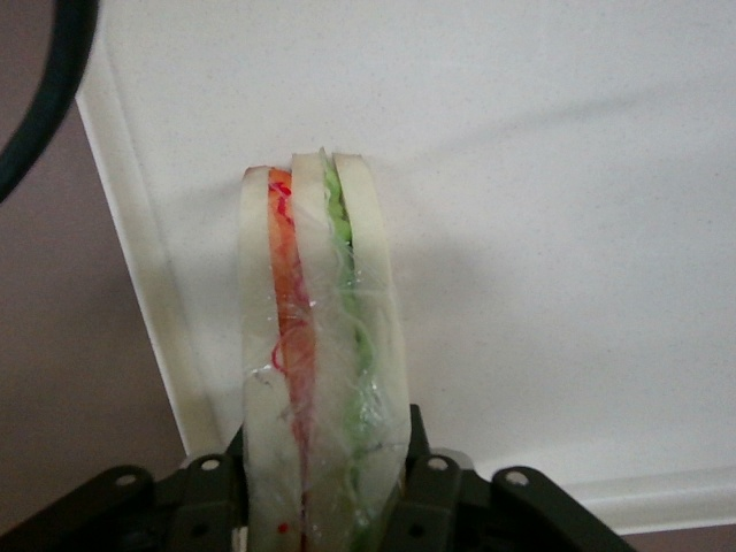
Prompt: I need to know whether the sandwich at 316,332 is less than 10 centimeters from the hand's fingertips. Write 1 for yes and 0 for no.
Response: 1

